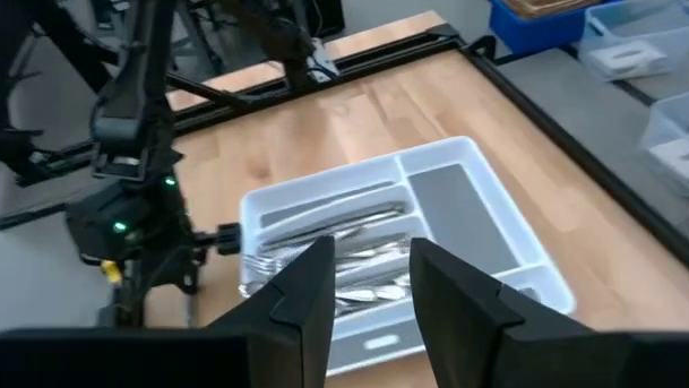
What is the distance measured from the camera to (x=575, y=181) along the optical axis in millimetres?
569

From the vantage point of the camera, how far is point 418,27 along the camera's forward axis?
3.067 feet

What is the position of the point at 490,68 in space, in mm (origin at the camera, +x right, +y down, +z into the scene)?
(303, -261, 764)

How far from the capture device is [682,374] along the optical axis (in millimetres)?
35

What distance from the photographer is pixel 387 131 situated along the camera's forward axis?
0.707 meters

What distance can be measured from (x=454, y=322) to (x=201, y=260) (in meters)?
0.497

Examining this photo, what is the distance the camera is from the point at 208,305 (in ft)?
1.763

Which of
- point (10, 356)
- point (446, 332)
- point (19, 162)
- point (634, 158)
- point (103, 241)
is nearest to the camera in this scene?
point (10, 356)

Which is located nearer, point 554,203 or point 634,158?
point 554,203

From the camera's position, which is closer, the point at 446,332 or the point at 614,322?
the point at 446,332

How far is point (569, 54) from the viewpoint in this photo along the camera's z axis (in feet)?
7.050

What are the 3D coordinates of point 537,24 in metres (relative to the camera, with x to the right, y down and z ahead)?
(1.116, -0.980, 2.116)

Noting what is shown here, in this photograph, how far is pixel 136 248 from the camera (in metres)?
0.420

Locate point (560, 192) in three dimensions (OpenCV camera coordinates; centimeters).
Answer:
(32.9, -0.2, 56.0)

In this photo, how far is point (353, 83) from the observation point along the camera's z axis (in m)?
0.823

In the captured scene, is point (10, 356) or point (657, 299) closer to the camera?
point (10, 356)

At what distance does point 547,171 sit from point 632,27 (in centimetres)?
217.9

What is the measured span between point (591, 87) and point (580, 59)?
274 mm

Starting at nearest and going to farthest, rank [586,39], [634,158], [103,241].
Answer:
[103,241]
[634,158]
[586,39]

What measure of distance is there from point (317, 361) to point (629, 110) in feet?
7.364

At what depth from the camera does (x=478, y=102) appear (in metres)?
0.720

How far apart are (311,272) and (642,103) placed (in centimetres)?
230.8

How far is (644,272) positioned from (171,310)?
652 millimetres
